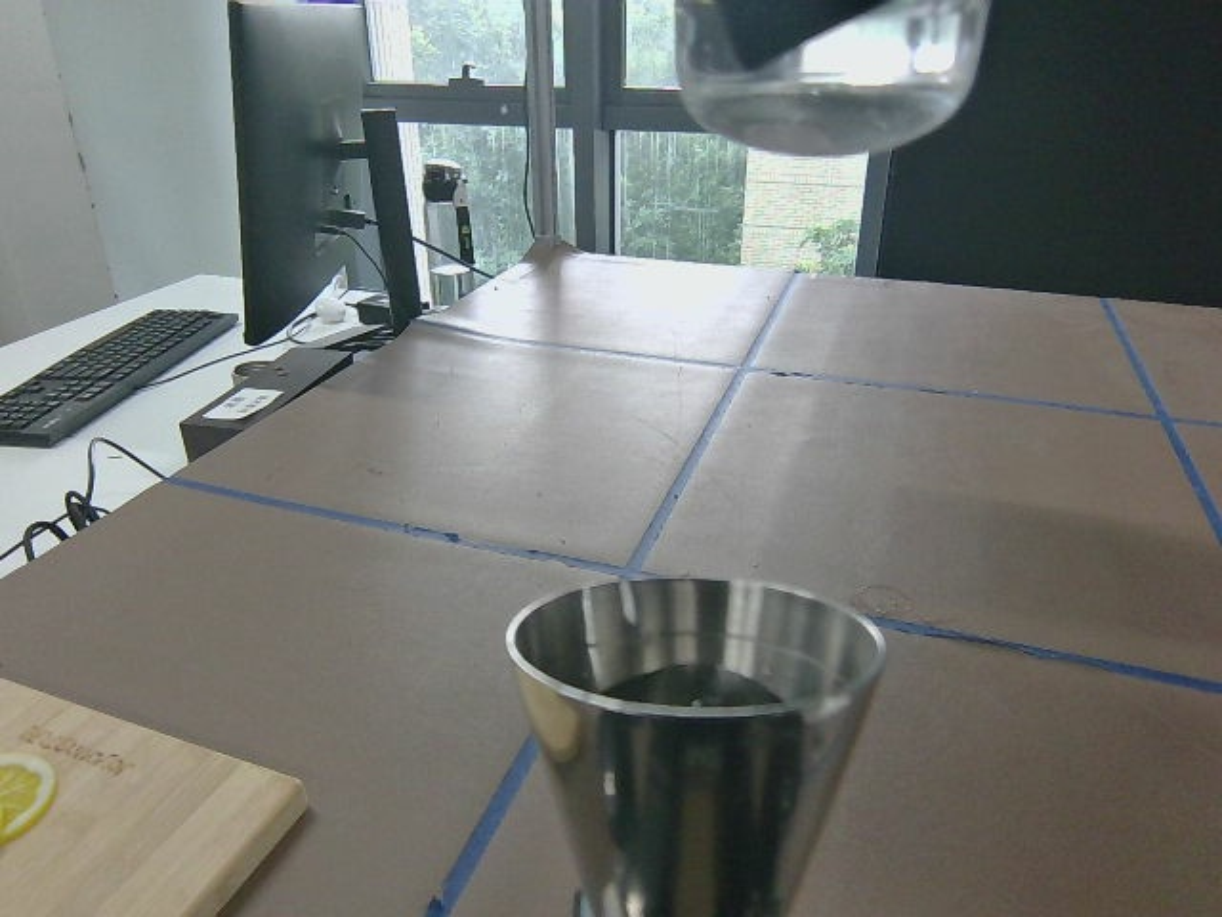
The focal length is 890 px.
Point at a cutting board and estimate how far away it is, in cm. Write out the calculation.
Pixel: (159, 822)
Opposite edges: (56, 798), (304, 798)
Apparent span = 304 − 56 = 248 px
Actual span ≈ 11.4 cm
Depth = focal length × actual span ÷ apparent span = 890 × 11.4 ÷ 248 = 40.9 cm
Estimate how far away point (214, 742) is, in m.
0.470
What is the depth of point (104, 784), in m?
0.420
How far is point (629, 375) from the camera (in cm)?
93.1
